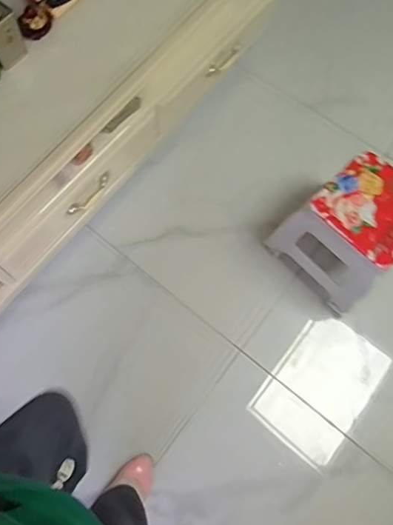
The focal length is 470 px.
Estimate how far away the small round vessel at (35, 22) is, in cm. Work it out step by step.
Opposite edges: (35, 3), (35, 41)
Actual size ≈ 9.0 cm
Size in the image = 41 - 3 = 38 px
Depth = focal length × actual size / size in the image = 470 × 9.0 / 38 = 111.3 cm
